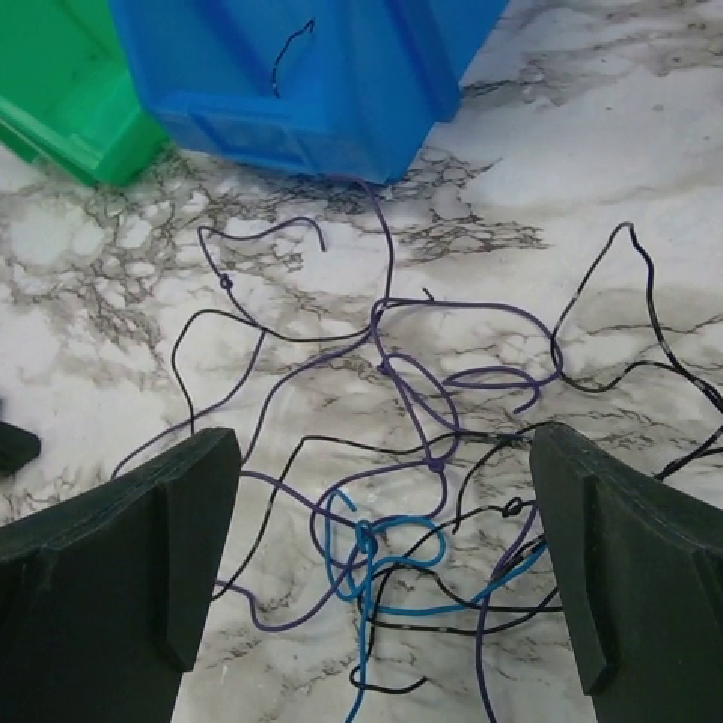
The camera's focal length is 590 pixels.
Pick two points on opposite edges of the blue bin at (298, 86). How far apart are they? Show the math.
Actual size ≈ 16.9 cm
Opposite edges: (136, 91), (458, 91)
Apparent size = 458 − 136 = 322 px
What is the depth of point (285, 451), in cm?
25.5
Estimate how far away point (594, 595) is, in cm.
10.4
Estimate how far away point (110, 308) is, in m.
0.344
